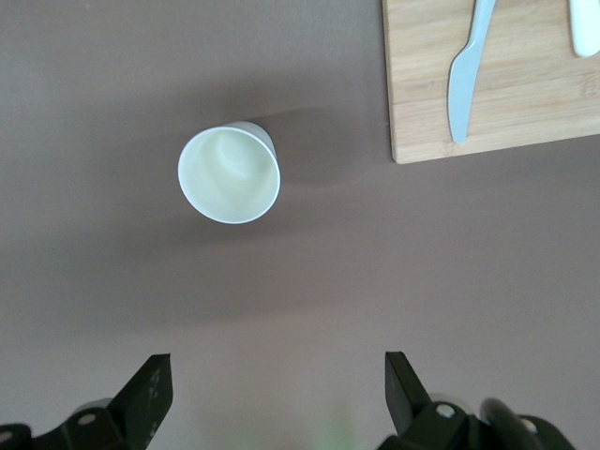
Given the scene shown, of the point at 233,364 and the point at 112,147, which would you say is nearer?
the point at 112,147

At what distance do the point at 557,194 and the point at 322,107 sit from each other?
0.255 meters

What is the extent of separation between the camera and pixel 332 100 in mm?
326

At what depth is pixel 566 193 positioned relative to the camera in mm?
364

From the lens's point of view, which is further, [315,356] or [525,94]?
[315,356]

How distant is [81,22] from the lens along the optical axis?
0.299m

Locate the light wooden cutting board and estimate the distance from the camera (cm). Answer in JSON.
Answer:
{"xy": [506, 104], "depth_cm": 31.5}

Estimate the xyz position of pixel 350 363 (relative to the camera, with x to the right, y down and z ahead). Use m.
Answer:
(0.061, 0.174, 0.461)

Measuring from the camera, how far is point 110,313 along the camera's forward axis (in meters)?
0.427

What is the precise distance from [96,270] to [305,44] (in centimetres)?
32.3

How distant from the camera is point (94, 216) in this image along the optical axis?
0.374m

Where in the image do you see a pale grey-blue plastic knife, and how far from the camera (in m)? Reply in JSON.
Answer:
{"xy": [467, 70], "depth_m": 0.303}

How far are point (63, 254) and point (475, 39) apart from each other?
1.486 feet

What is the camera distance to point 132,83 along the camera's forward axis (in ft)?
1.047

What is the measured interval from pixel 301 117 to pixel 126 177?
18.2 centimetres

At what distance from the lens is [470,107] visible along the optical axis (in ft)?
1.035

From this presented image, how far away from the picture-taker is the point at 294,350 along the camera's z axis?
451 millimetres

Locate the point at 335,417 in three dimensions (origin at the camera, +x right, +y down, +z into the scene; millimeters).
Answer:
(46, 268, 506)

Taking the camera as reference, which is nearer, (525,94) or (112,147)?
(525,94)
